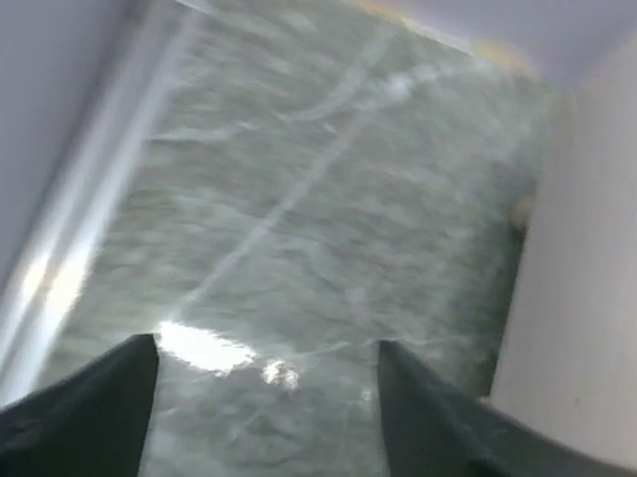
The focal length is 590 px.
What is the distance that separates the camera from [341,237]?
36.0 cm

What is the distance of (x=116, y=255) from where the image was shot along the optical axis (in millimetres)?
341

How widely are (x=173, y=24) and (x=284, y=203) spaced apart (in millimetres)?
148

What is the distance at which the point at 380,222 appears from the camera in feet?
1.201

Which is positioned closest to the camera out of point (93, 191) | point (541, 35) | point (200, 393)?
point (200, 393)

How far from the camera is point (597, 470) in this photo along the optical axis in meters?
0.070

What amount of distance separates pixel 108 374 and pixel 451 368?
274 mm

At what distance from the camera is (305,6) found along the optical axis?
39.5 cm

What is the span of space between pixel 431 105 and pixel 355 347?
16.4 centimetres

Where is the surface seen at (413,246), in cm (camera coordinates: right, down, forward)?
(5.8, 0.6, 36.5)

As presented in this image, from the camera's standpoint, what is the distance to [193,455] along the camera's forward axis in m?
0.320

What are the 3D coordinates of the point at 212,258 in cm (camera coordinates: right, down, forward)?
(-6.3, 1.2, 34.7)

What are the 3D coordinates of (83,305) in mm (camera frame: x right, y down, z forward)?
(-136, 39, 332)

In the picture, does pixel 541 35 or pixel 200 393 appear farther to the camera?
pixel 541 35

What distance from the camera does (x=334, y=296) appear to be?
0.351 meters

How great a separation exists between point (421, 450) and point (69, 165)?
12.96 inches

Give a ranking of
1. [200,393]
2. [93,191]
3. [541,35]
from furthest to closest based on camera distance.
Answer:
[541,35] > [93,191] > [200,393]

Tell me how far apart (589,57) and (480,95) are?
70 millimetres

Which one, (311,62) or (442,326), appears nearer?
(442,326)

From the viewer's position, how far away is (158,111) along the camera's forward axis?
36.5 centimetres

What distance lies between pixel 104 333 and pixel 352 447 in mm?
157

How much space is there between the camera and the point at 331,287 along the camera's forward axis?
35.2 centimetres

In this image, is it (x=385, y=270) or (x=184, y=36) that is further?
(x=184, y=36)
